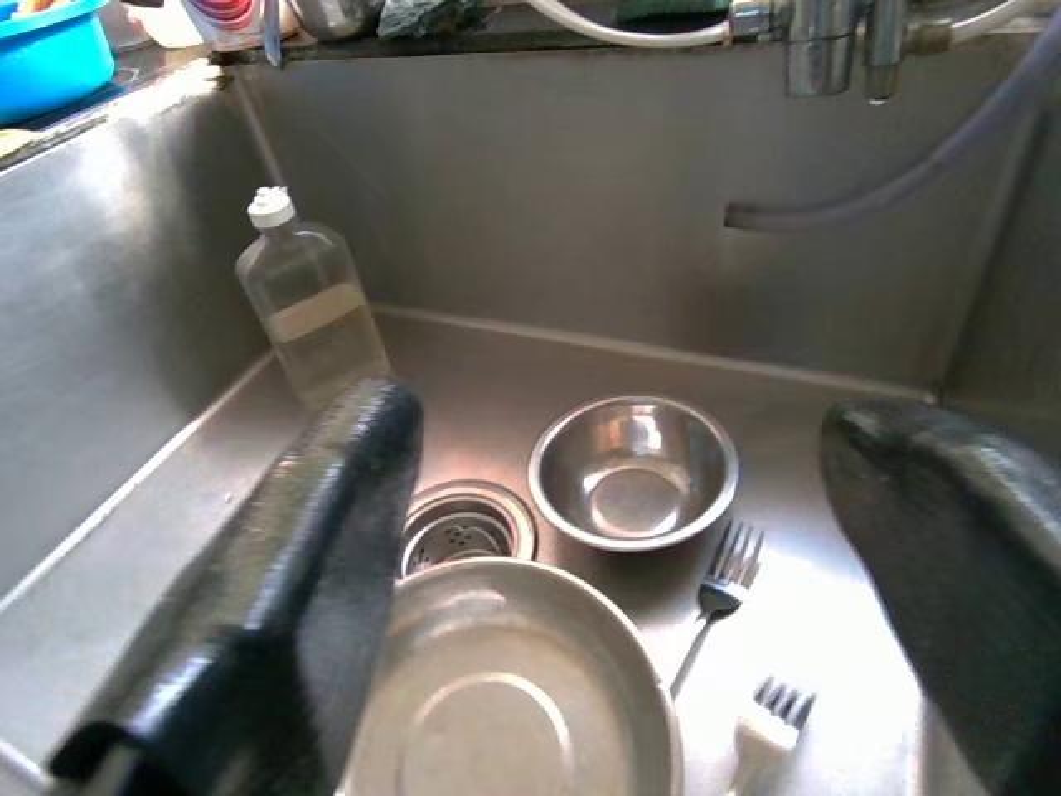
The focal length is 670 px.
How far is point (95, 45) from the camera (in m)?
0.448
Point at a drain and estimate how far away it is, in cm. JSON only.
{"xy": [458, 521], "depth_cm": 44.6}
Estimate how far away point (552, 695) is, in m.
0.329
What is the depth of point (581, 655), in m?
0.326
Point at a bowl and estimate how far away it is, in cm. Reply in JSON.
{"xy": [632, 471], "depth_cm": 43.7}
